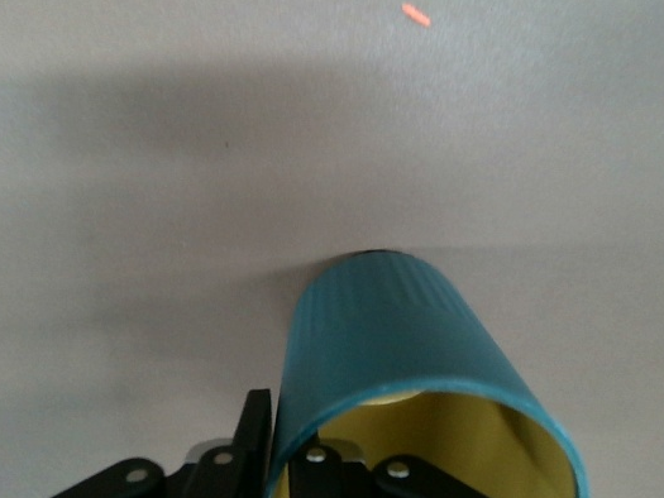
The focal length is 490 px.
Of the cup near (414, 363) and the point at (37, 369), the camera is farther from the point at (37, 369).
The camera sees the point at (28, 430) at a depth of 23.6 centimeters.
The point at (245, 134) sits 19.2 centimeters from the camera.
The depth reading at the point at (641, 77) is 18.8 centimeters.
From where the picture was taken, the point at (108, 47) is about 18.0 centimeters away.
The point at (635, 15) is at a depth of 18.1 centimeters.
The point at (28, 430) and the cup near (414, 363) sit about 21.1 centimeters from each other.
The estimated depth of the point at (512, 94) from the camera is 18.9 centimeters.
